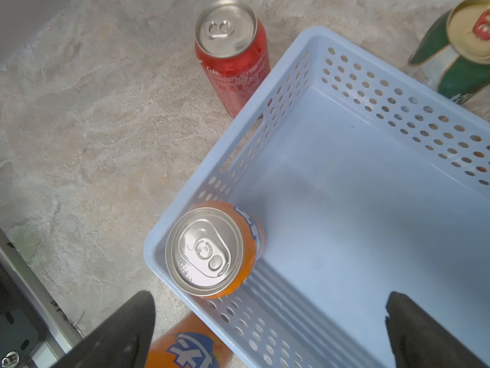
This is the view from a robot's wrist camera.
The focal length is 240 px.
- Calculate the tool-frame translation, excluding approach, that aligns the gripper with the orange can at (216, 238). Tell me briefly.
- Shift 1.5 inches to the left and 1.2 inches down.
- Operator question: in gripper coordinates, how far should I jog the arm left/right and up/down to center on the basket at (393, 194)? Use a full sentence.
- It's 5.4 inches to the right and 2.4 inches down in the gripper's frame.
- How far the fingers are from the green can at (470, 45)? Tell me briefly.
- Looks like 8.7 inches.
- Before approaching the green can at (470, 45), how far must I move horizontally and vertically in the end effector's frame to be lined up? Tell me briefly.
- Move 5.9 inches to the right and 3.2 inches up.
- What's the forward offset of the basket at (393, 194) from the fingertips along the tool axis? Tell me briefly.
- 6.6 inches.
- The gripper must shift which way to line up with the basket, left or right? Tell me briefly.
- Right!
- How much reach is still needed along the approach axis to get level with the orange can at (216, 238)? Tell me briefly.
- That'd be 2.6 inches.
